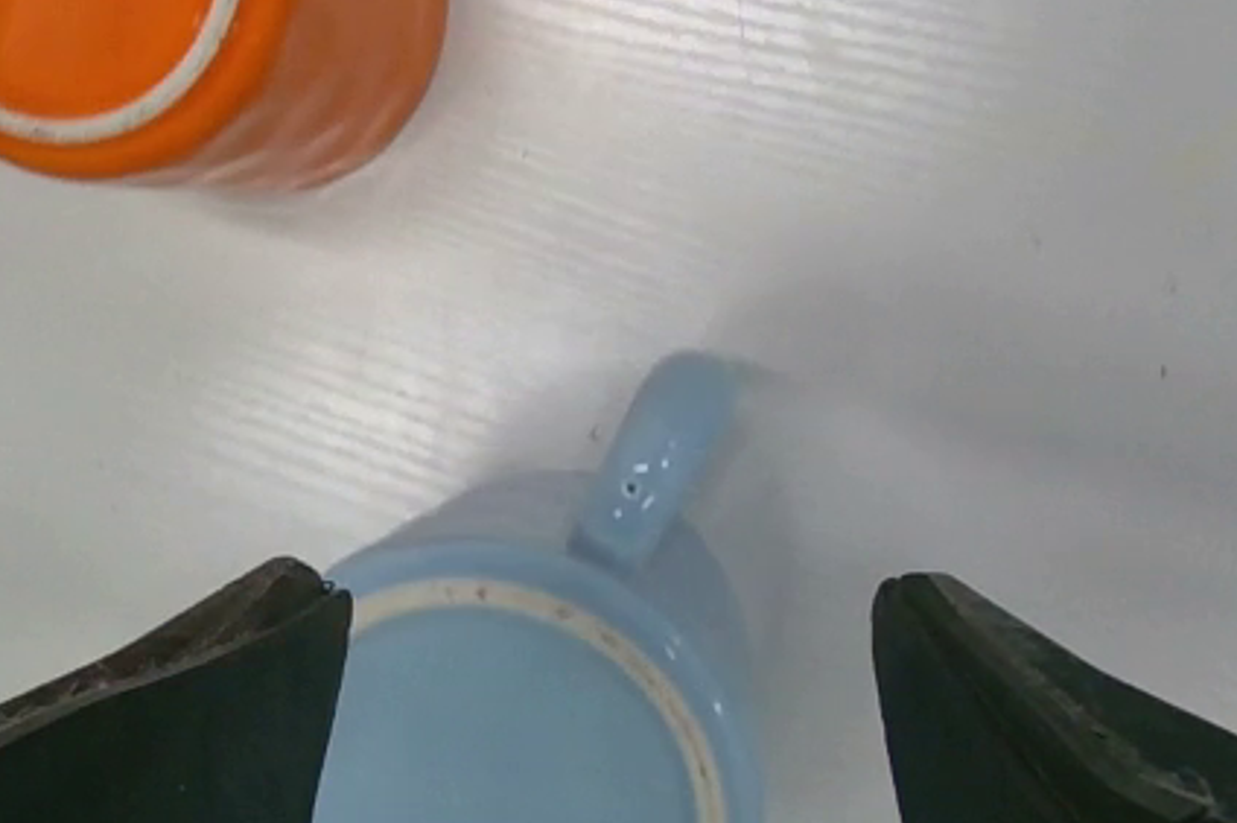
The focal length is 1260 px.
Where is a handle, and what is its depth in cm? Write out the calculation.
Location: (684, 407)
Opposite edges: (613, 437), (698, 483)
Span in pixels = sqrt((698 - 613)**2 + (483 - 437)**2) = 97 px
Actual span ~ 2.2 cm
Distance = focal length * actual span / span in pixels = 1260 * 2.2 / 97 = 28.6 cm
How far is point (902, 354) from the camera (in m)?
0.284
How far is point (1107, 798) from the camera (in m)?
0.080
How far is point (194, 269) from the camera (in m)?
0.303
